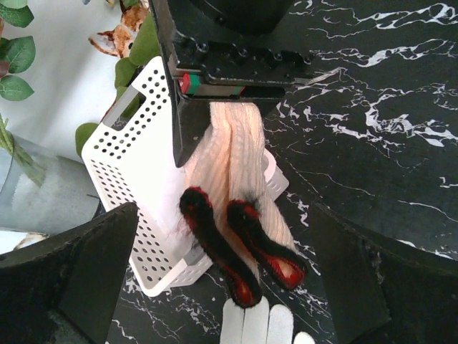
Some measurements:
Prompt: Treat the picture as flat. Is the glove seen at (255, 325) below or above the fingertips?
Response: below

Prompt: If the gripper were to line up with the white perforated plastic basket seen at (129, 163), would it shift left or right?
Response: left

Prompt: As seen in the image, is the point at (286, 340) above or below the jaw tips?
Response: below

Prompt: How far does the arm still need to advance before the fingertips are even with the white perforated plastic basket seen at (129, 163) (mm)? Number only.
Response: 266

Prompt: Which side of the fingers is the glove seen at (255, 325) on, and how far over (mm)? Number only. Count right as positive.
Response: +37

